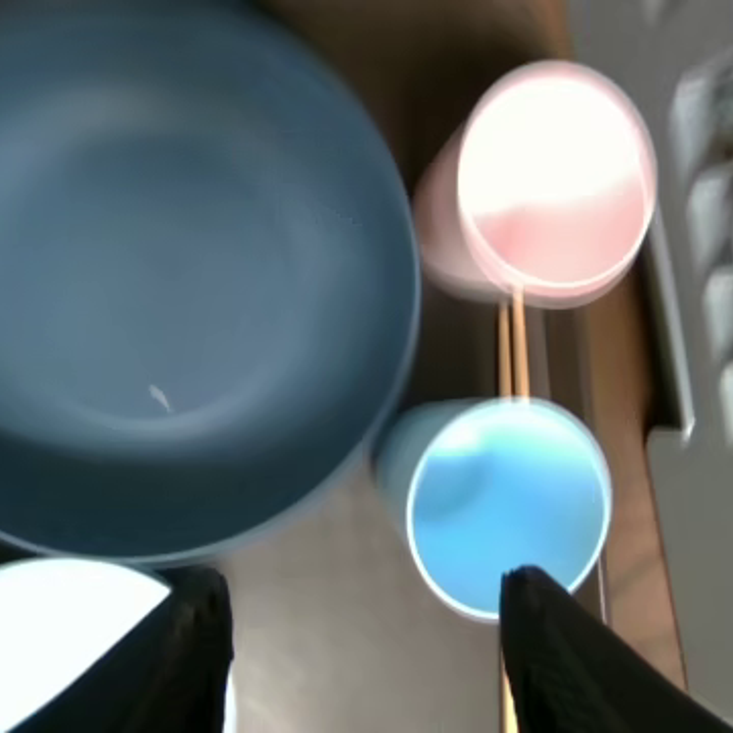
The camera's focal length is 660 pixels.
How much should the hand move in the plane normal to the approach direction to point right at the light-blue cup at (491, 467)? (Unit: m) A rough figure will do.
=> You'd move 0.06 m right and 0.10 m down.
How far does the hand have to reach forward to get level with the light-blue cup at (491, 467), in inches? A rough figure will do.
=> 7 in along the approach axis.
